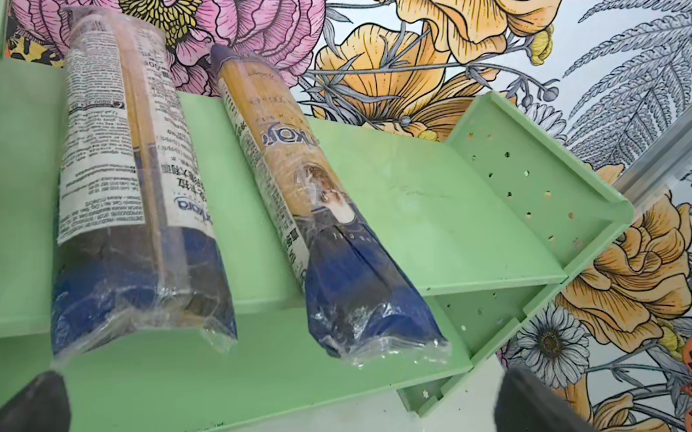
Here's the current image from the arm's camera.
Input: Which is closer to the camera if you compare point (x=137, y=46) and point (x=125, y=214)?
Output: It's point (x=125, y=214).
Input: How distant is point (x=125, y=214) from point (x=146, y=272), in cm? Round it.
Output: Close to 3 cm.
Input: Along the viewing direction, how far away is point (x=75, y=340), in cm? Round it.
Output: Approximately 17 cm.
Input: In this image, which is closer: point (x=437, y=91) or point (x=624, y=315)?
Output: Point (x=437, y=91) is nearer the lens.
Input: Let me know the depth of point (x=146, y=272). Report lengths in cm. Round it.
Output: Approximately 18 cm.
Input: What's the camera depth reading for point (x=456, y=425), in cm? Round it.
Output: It's about 66 cm away.
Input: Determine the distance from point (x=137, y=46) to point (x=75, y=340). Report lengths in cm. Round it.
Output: approx 22 cm
